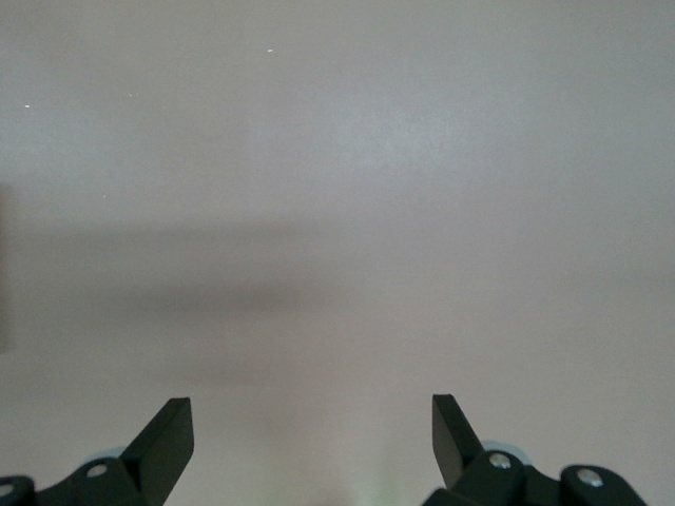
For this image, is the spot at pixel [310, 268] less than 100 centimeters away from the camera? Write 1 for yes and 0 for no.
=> 1
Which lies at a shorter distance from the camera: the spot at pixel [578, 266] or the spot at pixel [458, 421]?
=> the spot at pixel [458, 421]
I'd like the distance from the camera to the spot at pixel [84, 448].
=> roughly 65.0 centimeters
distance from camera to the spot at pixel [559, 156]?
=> roughly 57.7 centimeters
